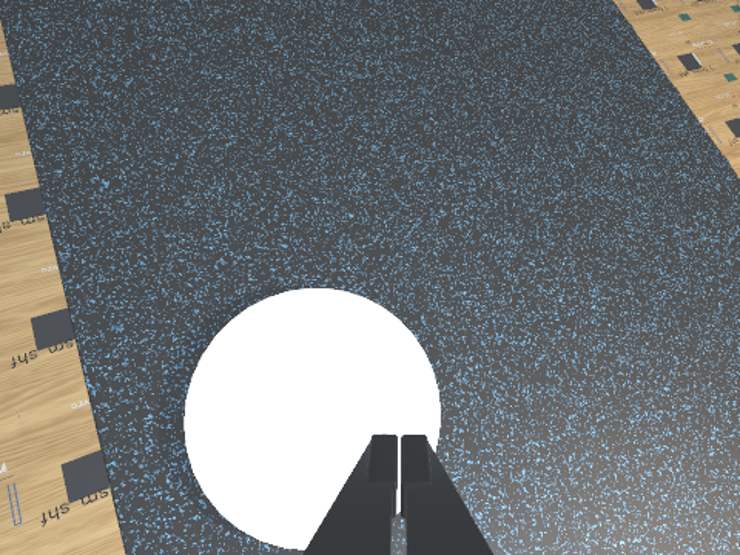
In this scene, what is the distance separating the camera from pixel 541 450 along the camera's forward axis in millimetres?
450

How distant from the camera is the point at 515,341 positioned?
48.8 cm

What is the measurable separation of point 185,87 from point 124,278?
22.6 centimetres

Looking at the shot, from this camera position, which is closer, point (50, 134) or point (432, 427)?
point (432, 427)

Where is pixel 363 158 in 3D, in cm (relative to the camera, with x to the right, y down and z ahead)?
(-0.7, -13.3, 53.9)

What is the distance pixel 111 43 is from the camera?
1.762ft

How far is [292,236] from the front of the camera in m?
0.49

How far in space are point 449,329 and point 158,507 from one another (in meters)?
0.29

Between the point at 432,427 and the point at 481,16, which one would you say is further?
the point at 481,16

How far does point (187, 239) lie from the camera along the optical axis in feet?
1.54

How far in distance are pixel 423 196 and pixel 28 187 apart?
3.639 feet

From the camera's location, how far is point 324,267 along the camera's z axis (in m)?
0.48

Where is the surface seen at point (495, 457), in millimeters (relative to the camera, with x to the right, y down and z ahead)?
(116, 165, 441)

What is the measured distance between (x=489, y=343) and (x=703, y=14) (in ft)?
7.56

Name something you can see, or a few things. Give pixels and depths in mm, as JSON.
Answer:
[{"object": "plate", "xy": [302, 407], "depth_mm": 425}]

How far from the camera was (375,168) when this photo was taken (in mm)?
537

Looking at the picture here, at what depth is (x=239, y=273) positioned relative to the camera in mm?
465
